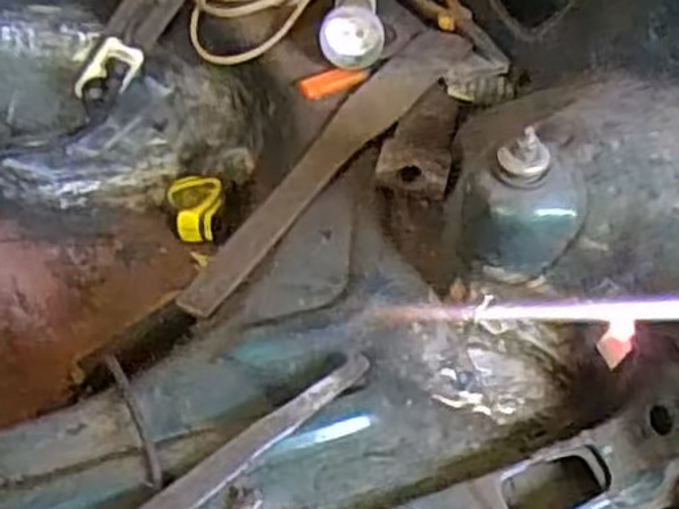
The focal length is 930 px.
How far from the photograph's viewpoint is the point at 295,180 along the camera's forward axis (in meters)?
0.810

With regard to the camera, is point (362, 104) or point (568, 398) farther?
point (362, 104)

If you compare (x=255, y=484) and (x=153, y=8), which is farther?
(x=153, y=8)

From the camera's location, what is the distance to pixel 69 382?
32.81 inches

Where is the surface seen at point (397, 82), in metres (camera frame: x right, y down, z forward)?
(0.056, -0.165, 0.898)

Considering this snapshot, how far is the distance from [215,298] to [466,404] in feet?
0.707

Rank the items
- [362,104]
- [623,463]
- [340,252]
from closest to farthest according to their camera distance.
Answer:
1. [623,463]
2. [340,252]
3. [362,104]

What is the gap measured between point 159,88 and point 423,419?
59.2 centimetres

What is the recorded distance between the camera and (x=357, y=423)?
0.655 meters

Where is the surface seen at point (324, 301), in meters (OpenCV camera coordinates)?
(-0.012, 0.037, 0.729)

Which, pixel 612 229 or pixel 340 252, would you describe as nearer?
pixel 612 229

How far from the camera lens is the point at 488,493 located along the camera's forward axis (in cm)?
60.8

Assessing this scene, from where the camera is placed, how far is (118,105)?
106.0 centimetres

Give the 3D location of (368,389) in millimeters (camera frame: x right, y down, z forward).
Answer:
(21, 97, 673)

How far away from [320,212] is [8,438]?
305 mm

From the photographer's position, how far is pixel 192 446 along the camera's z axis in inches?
24.68

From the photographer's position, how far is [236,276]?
755 millimetres

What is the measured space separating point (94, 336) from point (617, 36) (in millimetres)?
531

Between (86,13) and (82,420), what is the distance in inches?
24.42

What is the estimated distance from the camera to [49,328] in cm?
86.4

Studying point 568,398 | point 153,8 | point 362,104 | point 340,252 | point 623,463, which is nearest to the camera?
point 623,463

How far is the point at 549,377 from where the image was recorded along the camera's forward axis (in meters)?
0.685

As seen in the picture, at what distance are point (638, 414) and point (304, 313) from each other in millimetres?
256
